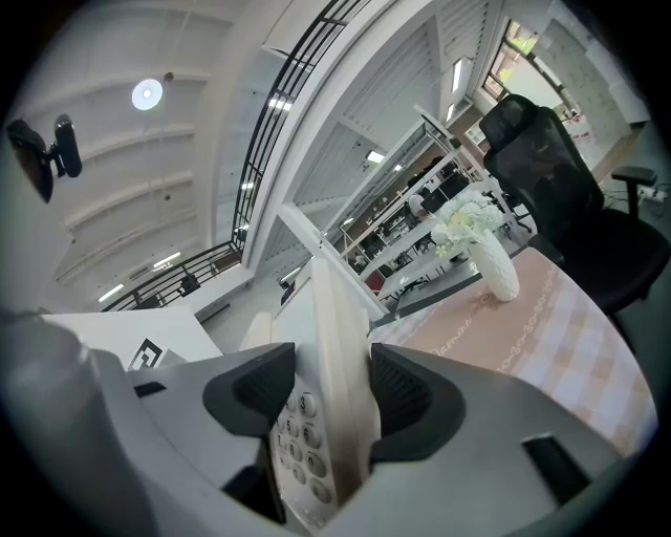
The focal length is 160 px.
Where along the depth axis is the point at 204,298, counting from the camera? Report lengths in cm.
295.9 cm.

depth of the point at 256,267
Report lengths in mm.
It's roughly 3671 mm from the lens.

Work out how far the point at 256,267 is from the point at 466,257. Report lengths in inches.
Approximately 168.8 in.

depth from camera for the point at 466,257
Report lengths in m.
It's about 2.033 m away.

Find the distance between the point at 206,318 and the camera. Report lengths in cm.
Close to 333.0 cm.

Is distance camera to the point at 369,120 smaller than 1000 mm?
No

